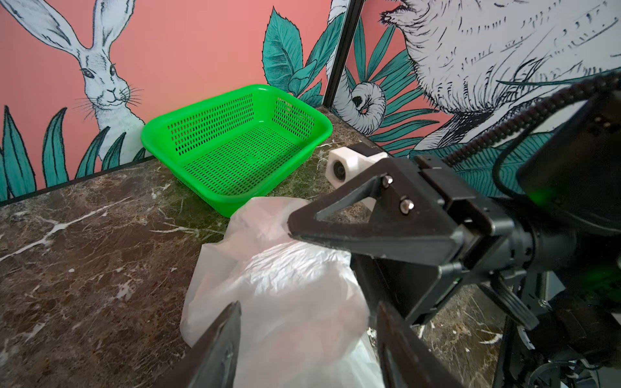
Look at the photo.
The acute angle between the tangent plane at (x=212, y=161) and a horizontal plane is 1 deg.
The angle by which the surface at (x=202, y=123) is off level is 80 deg.
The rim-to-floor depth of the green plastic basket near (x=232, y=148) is 9.4 cm.
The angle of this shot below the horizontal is 46 deg.
